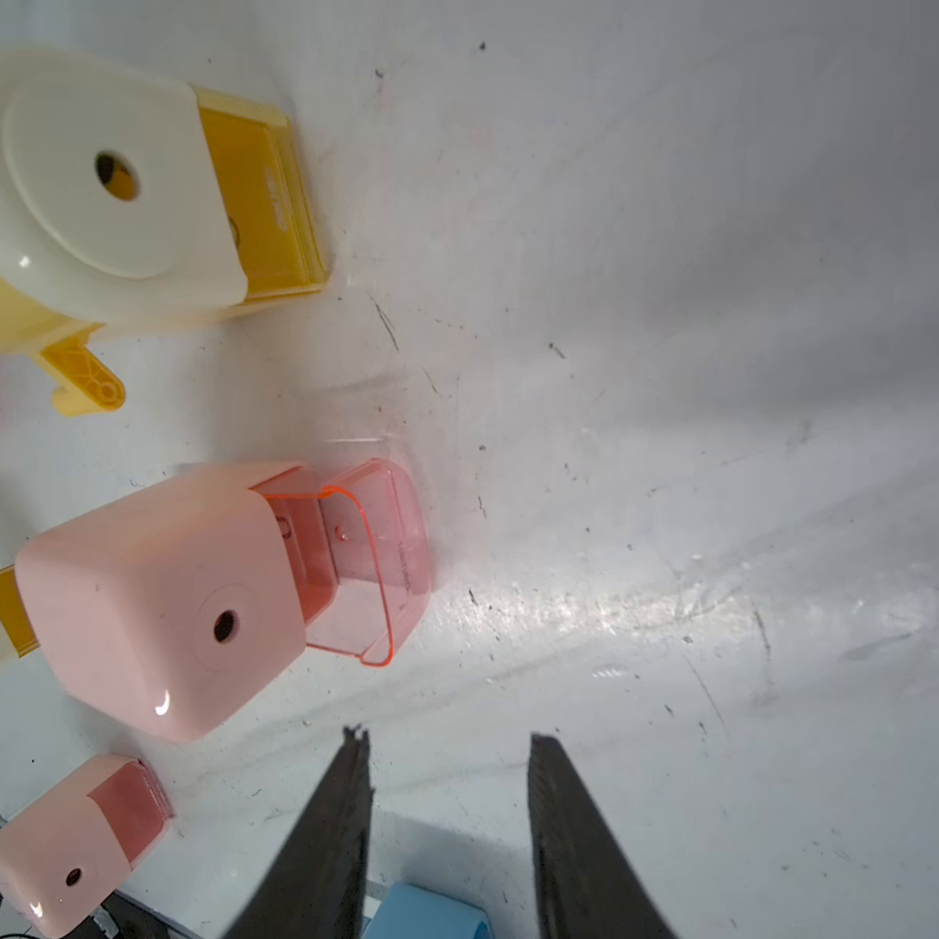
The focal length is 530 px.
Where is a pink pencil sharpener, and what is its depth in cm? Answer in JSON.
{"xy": [59, 858], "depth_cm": 30.8}
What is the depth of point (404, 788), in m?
0.226
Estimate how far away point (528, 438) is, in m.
0.149
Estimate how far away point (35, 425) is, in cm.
27.9
